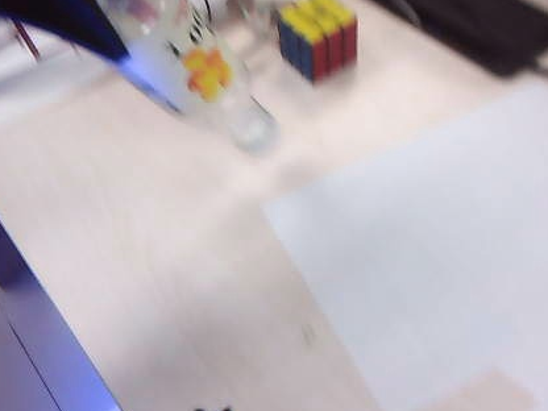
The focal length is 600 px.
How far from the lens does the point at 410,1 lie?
65.3 centimetres

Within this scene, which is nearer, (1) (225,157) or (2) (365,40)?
(1) (225,157)

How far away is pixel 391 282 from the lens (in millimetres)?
476

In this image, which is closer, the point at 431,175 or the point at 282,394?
the point at 282,394

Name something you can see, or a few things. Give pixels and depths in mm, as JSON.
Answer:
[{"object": "white sheet", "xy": [497, 253], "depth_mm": 481}]

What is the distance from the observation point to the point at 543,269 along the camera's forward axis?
1.541ft

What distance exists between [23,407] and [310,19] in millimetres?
1030

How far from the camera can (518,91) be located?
578 millimetres

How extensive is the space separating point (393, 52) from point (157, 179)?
0.280m

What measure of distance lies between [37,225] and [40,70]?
7.48 inches

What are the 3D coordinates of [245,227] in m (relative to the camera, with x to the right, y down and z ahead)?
(-0.025, 0.019, 0.518)

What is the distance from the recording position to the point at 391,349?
44.5 cm

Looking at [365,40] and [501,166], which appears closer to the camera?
[501,166]

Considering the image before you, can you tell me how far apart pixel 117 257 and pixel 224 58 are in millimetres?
205

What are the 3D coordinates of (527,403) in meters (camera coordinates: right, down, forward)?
(0.172, 0.134, 0.415)

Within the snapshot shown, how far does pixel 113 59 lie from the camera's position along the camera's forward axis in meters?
0.354

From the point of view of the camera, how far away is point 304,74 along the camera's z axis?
61.3 centimetres

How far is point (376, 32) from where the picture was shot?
0.646m
